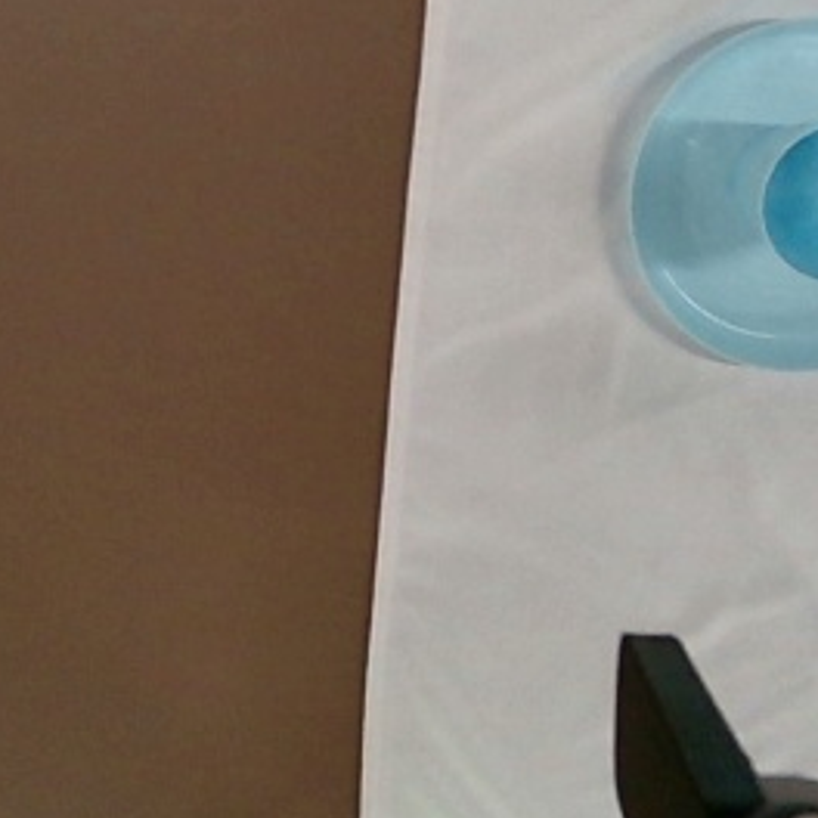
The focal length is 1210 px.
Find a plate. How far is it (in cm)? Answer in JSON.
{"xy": [686, 240], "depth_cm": 63.5}
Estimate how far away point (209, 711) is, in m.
0.70
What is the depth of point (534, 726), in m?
0.70
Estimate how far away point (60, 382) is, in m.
0.67
